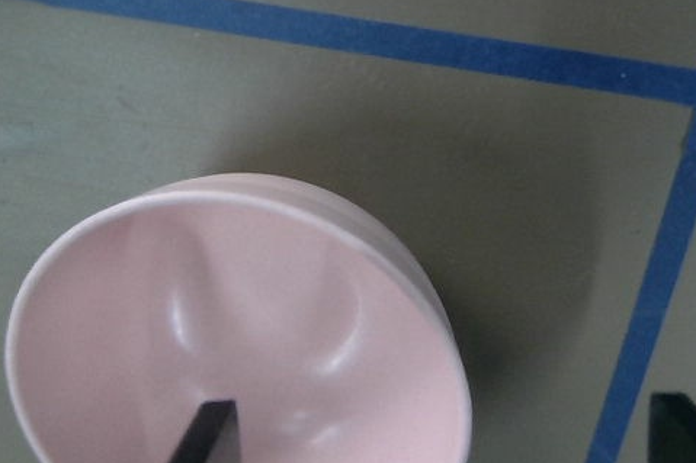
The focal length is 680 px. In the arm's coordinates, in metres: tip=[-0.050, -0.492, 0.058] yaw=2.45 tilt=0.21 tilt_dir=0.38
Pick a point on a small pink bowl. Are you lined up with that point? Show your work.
Small pink bowl: pixel (256, 291)
Where the gripper would land: (445, 310)
Error right in the picture ~ -0.059 m
Error up in the picture ~ 0.006 m
Picture right, in the arm's axes = (cos(yaw), sin(yaw)) = (cos(2.45), sin(2.45)) = (-0.770, 0.638)
Picture up, in the arm's axes = (-sin(yaw), cos(yaw)) = (-0.638, -0.770)
Move = error right * picture right + error up * picture up = -0.059 * (-0.770, 0.638) + 0.006 * (-0.638, -0.770) = (0.042, -0.042) m
New position = tip + move = (-0.050, -0.492) + (0.042, -0.042) = (-0.008, -0.534) m
Distance to move = sqrt(0.042**2 + (-0.042)**2) = 0.059 m
Lined up (within 0.02 m)? 0.059 >= 0.02, so no
